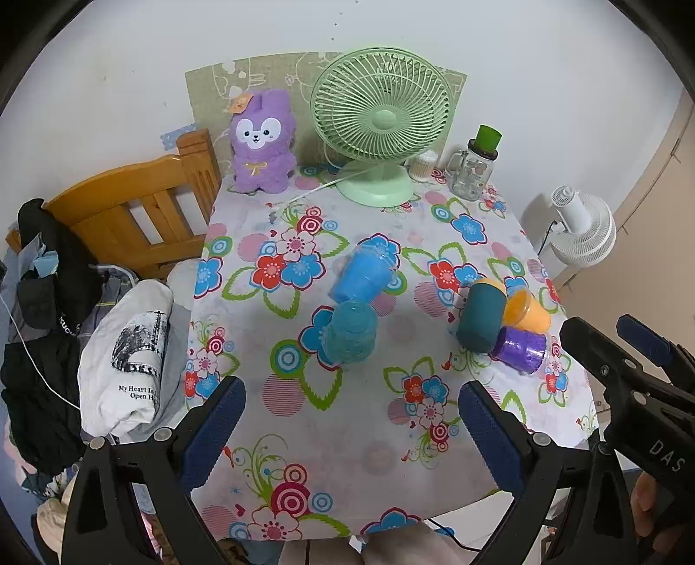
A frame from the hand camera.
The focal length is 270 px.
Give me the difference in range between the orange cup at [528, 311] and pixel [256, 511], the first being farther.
0.101 m
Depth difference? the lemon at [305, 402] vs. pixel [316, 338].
I don't see the lemon anywhere in the frame.
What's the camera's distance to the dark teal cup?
0.355 m
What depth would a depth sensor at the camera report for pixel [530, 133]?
0.518 m
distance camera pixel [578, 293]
1.108 m
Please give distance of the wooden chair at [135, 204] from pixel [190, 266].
0.259 m
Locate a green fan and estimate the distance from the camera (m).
[382, 122], 0.318 m
